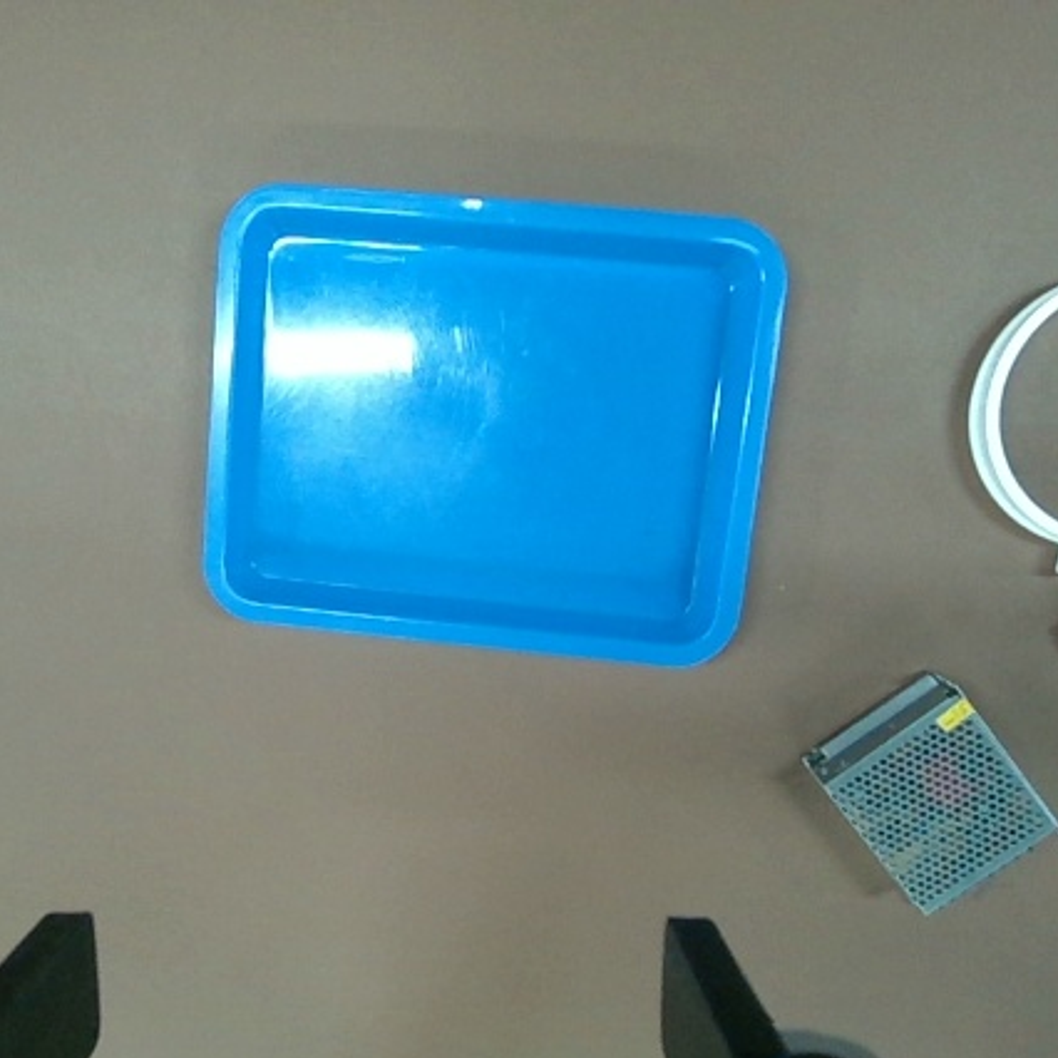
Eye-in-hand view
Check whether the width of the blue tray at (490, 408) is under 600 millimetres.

yes

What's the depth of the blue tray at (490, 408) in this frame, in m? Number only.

0.603

